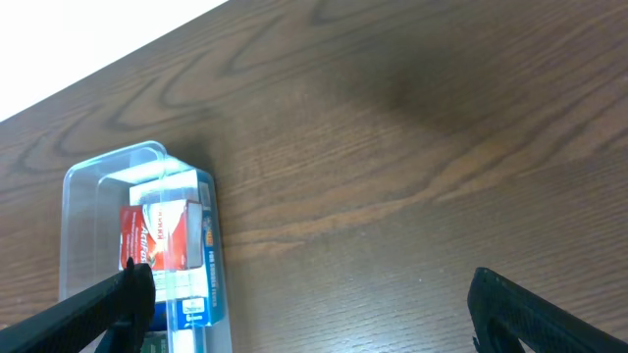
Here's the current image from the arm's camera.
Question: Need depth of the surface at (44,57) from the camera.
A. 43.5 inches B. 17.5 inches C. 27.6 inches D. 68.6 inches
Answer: B.

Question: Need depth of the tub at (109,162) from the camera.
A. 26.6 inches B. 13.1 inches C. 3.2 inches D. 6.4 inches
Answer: B.

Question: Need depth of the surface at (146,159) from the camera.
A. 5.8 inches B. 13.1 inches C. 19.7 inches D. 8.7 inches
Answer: B.

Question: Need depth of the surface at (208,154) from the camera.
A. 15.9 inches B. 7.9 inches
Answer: A.

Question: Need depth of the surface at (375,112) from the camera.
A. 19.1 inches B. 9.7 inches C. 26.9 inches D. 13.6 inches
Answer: D.

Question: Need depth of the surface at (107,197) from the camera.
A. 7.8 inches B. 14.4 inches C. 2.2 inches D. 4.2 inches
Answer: B.

